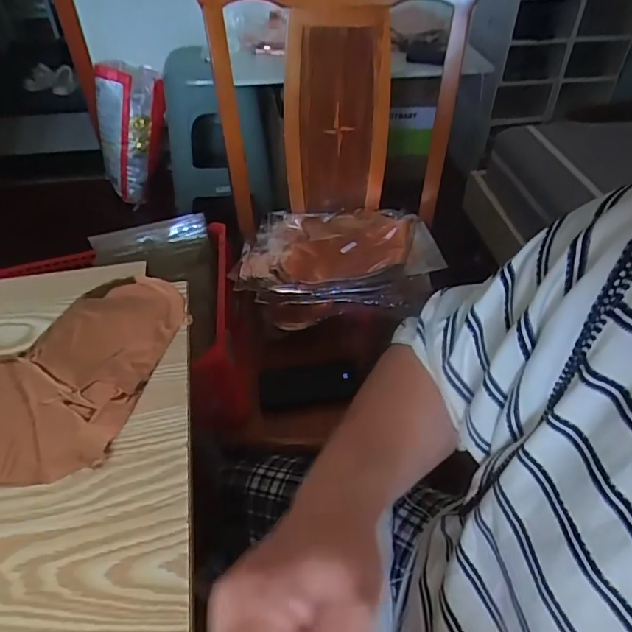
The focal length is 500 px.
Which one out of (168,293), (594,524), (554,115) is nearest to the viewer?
(594,524)

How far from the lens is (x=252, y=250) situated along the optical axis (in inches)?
38.77

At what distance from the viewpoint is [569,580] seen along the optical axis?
24.3 centimetres

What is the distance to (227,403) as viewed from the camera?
0.756 m

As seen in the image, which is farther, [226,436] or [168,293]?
[226,436]

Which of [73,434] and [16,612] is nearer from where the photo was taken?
[16,612]

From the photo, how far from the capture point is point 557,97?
235.1cm

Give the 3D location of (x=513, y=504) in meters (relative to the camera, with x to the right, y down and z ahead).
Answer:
(0.113, 0.108, 0.289)

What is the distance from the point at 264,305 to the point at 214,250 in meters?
0.166

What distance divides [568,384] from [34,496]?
35.6 cm

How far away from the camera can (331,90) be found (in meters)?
1.081

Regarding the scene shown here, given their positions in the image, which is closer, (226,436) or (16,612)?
(16,612)

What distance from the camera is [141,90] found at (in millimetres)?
2118

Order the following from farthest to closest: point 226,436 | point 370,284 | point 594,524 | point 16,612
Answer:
1. point 370,284
2. point 226,436
3. point 16,612
4. point 594,524

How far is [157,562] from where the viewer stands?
0.325 metres

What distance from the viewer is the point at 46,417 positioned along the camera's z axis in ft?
1.324

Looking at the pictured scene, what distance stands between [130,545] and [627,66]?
282.8cm

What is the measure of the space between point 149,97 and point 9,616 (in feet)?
7.258

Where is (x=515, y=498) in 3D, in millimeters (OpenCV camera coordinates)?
(114, 104, 288)

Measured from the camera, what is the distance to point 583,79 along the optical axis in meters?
2.360

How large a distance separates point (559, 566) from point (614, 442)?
0.071 meters

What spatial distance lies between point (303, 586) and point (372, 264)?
2.378 feet

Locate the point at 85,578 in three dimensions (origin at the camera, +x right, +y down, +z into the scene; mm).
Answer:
(-146, 166, 319)
